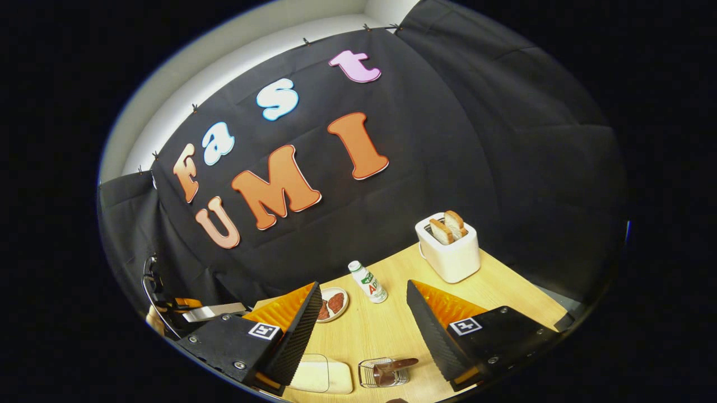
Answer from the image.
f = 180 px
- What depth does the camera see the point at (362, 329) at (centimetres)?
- 44.6 cm.
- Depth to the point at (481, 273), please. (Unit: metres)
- 0.435 m.
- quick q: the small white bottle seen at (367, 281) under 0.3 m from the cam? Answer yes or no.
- No.
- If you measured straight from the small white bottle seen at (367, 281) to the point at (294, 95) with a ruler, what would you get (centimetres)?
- 95.4 cm.
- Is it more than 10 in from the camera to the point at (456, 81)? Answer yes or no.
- Yes.
